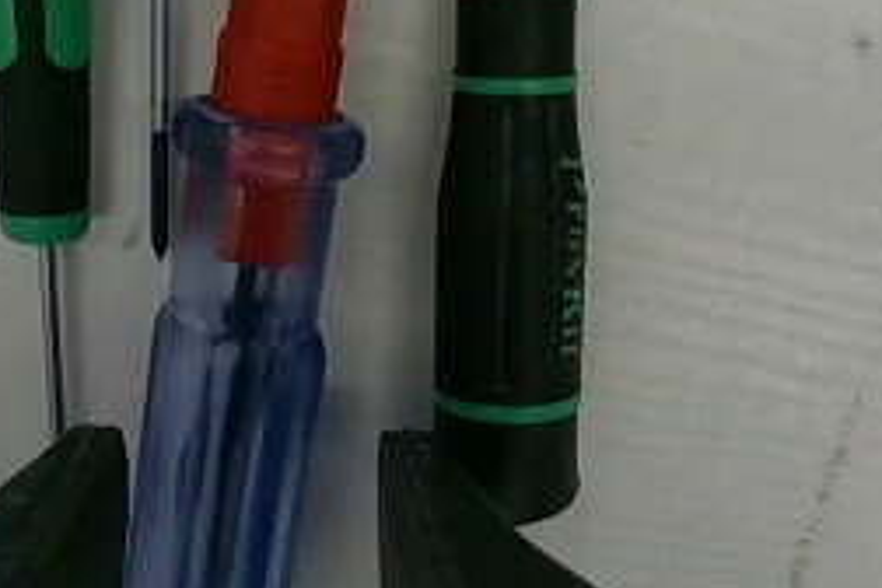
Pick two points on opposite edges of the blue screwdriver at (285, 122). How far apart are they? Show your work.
Real size ≈ 1.8 cm
Endpoints: (181, 111), (359, 130)
Size in pixels = √((359 − 181)² + (130 − 111)²) = 179 px
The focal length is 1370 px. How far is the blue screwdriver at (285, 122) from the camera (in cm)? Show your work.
Depth = focal length × real size ÷ size in pixels = 1370 × 1.8 ÷ 179 = 13.8 cm
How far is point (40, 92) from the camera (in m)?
0.14
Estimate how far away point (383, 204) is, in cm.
15.6
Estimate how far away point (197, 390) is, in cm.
14.7
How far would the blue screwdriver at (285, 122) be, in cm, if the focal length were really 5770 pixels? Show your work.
Depth = focal length × real size ÷ size in pixels = 5770 × 1.8 ÷ 179 = 58.0 cm
